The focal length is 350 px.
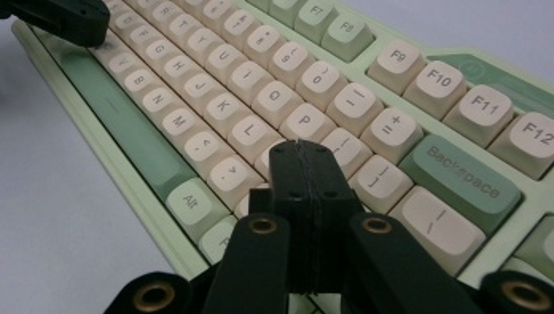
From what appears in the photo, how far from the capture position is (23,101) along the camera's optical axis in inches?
8.65

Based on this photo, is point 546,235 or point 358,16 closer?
point 546,235

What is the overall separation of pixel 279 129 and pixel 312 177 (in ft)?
0.233

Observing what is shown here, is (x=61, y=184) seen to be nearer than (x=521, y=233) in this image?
No

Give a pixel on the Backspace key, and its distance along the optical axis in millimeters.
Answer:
[462, 184], 118 millimeters

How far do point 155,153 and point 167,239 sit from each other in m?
0.038

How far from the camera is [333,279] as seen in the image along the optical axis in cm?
7.5

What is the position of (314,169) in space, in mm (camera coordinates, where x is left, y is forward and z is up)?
(-9, 83, -3)

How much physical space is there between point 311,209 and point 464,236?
0.066 metres

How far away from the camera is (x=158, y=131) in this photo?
0.162 meters

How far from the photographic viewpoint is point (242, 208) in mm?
131

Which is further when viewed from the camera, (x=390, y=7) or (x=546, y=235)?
(x=390, y=7)

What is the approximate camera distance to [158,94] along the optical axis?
0.540 ft

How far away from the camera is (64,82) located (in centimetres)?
18.8

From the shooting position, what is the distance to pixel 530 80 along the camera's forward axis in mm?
138

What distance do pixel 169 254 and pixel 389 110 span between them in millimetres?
101

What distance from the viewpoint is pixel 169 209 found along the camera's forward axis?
13.8cm

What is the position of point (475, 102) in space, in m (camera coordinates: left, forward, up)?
(-0.072, 0.128, 0.020)
